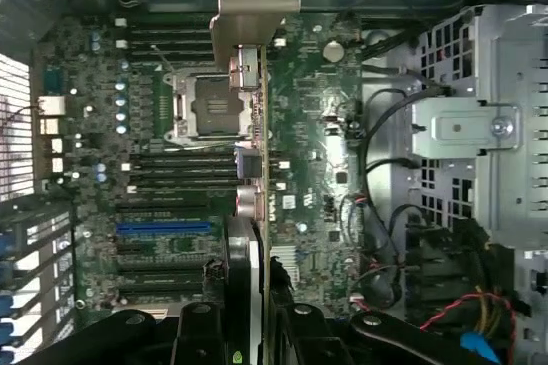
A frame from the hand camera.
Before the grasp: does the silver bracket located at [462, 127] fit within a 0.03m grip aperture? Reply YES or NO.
NO.
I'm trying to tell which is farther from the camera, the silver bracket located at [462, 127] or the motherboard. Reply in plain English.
The motherboard, by depth.
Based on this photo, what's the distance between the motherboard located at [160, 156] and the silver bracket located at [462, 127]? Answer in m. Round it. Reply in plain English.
roughly 0.26m
